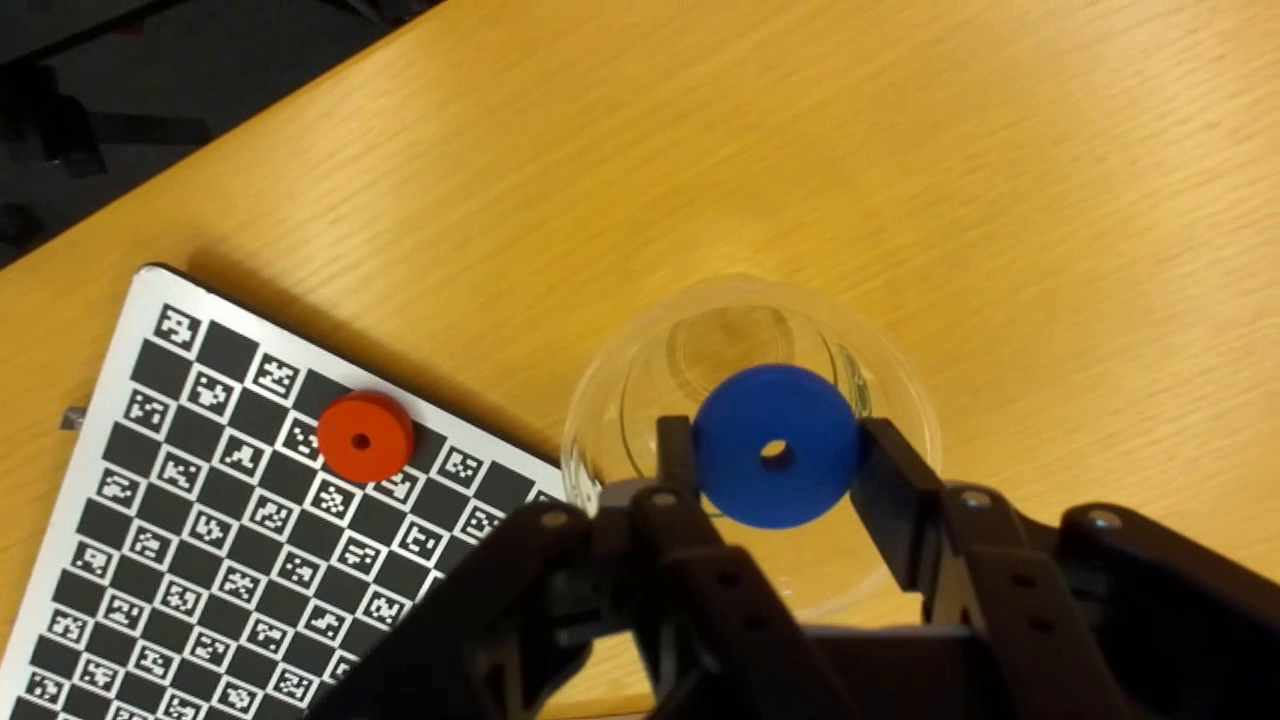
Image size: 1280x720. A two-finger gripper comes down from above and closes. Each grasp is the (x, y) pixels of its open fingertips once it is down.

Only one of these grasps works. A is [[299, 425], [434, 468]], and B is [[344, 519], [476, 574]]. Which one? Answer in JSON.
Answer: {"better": "A", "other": "misses"}

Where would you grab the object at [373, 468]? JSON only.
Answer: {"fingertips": [[309, 387], [428, 477]]}

